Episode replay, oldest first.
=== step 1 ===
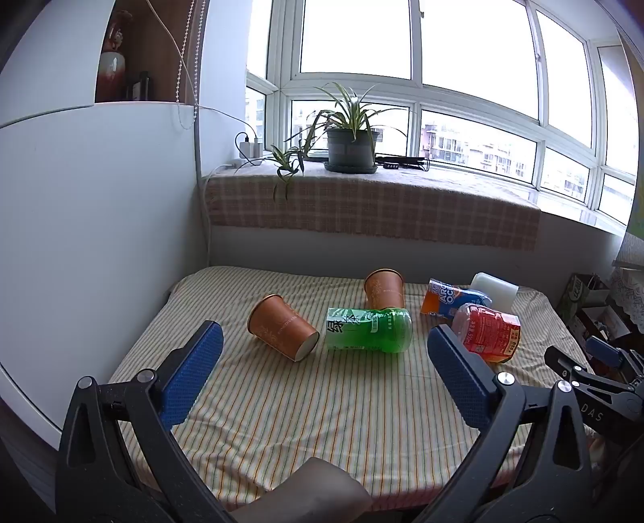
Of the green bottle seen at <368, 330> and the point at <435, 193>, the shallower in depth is the green bottle seen at <368, 330>.
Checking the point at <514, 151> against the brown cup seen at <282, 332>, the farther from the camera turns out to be the point at <514, 151>.
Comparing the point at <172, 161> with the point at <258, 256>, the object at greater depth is the point at <258, 256>.
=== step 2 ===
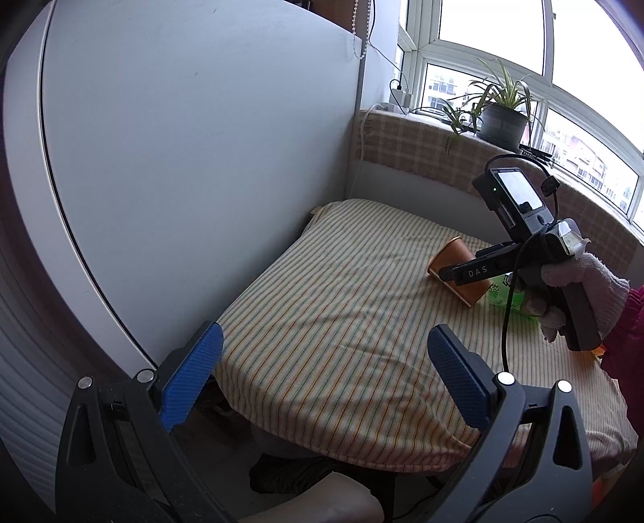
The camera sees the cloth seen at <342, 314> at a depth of 27.9 centimeters.
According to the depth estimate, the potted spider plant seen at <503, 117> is 43.3 centimeters from the camera.
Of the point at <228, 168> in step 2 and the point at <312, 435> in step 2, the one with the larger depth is the point at <228, 168> in step 2.
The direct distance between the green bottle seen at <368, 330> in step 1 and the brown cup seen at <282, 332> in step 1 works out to 11.3 centimeters.
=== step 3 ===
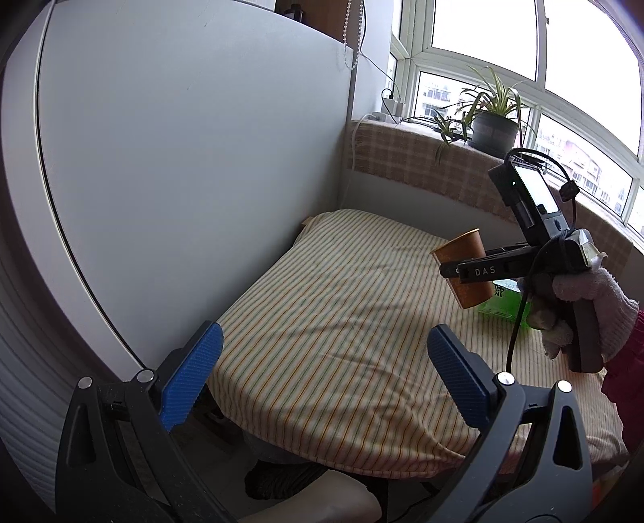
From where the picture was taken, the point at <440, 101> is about 99.8 centimeters away.
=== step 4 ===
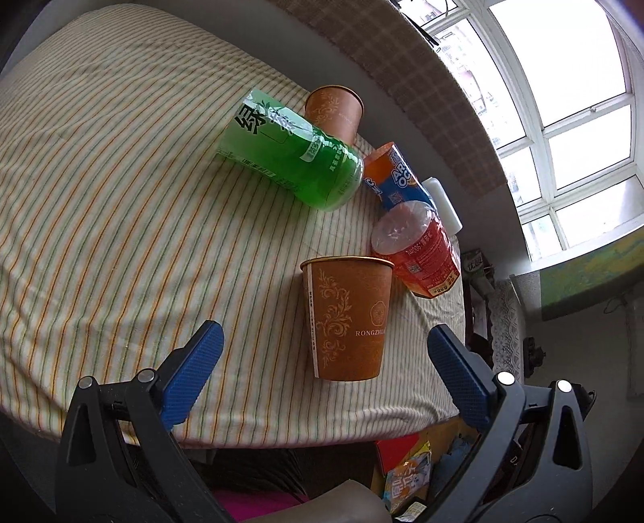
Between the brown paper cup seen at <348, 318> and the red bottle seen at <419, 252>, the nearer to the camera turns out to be the brown paper cup.
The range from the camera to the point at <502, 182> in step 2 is 18.0 centimeters.
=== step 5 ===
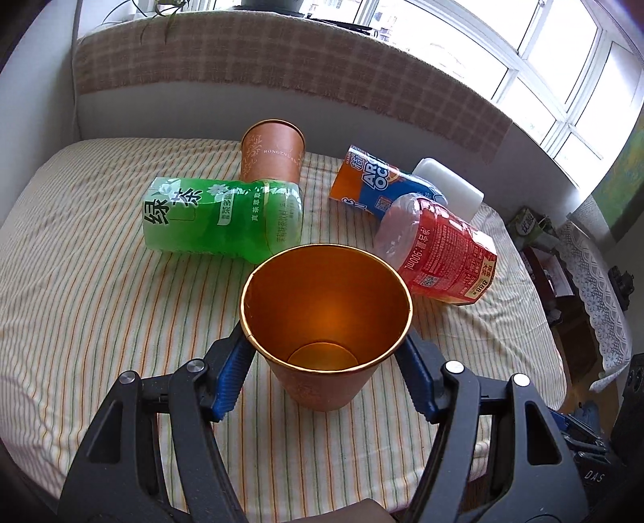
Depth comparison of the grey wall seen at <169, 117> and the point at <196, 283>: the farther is the grey wall seen at <169, 117>.
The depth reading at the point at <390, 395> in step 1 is 27.0 centimeters.
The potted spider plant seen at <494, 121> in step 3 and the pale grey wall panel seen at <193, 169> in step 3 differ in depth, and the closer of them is the pale grey wall panel.
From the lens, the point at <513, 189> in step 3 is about 15.8 centimeters away.
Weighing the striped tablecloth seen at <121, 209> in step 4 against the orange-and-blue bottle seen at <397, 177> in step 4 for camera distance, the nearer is the striped tablecloth.
